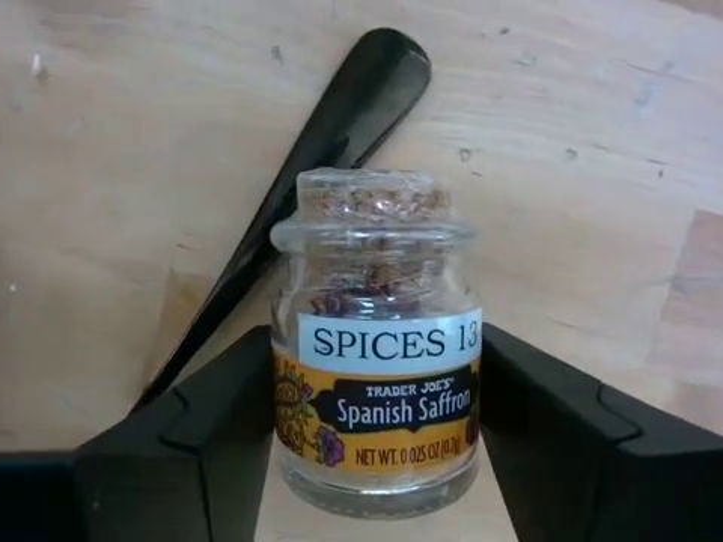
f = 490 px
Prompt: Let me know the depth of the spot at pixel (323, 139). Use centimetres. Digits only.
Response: 11.0

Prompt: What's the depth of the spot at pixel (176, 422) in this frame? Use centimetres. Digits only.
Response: 6.4

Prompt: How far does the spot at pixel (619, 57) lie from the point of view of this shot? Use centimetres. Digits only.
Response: 11.6

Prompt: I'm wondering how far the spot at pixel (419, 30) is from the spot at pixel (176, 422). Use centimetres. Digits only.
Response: 9.5

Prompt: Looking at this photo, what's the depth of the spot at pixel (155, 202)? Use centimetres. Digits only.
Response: 11.0

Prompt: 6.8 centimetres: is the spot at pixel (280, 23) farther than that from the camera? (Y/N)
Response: Y

